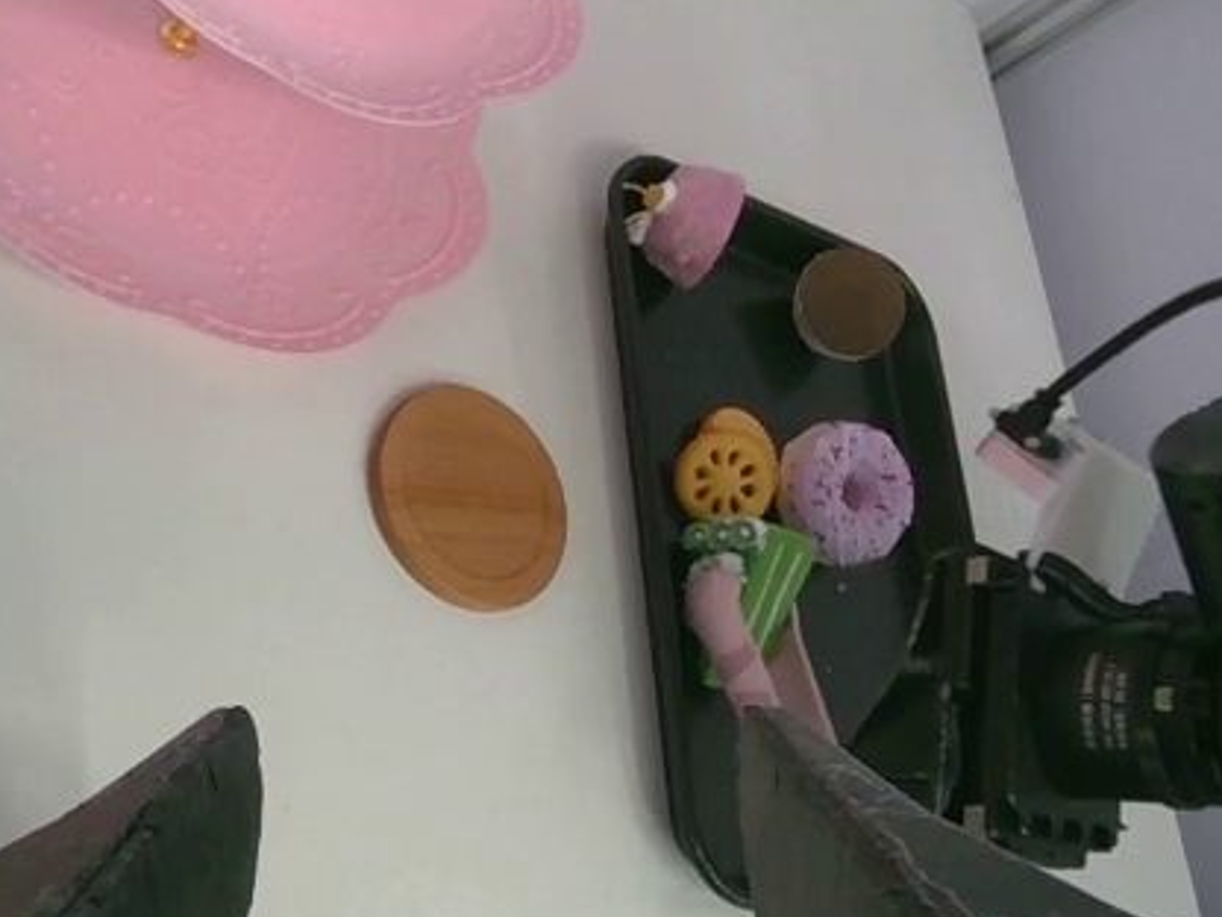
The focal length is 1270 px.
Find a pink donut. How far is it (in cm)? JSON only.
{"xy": [847, 474], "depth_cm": 59.1}
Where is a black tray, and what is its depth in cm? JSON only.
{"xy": [709, 342], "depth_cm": 60.6}
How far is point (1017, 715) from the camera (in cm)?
39.1
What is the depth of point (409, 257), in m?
0.487
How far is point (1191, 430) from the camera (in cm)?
34.0
